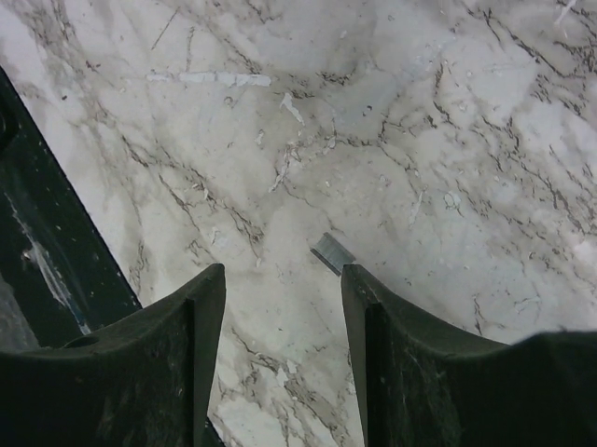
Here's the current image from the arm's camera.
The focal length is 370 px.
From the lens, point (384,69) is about 18 centimetres away.
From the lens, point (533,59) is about 16 centimetres away.
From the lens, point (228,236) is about 23 centimetres away.
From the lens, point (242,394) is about 24 centimetres away.
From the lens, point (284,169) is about 21 centimetres away.
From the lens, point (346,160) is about 19 centimetres away.
